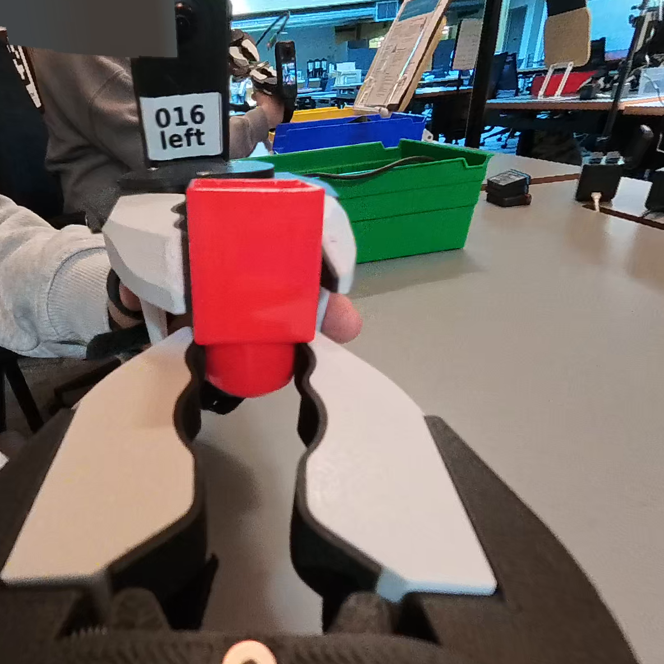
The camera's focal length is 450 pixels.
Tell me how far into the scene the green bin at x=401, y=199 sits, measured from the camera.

I'd estimate 51.2 cm.

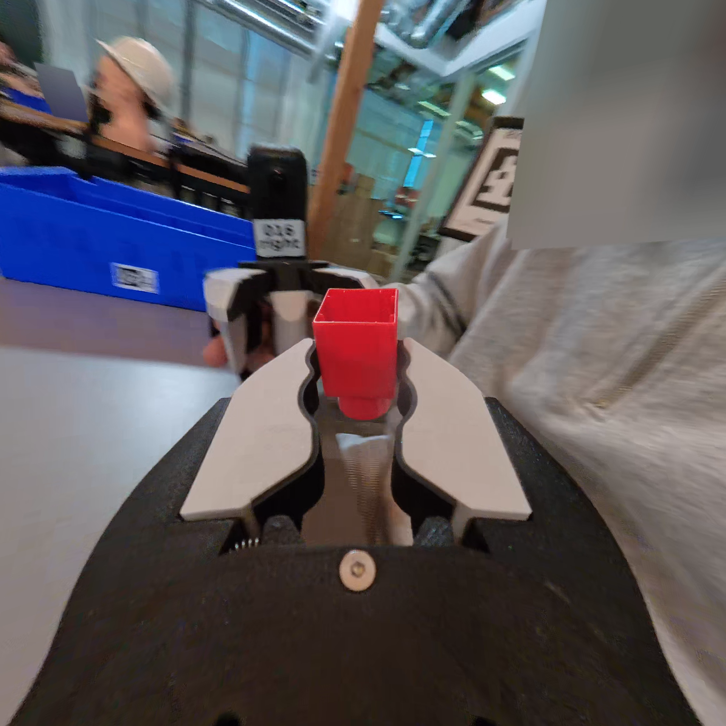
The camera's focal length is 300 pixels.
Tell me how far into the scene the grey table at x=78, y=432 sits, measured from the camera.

I'd estimate 21.1 cm.

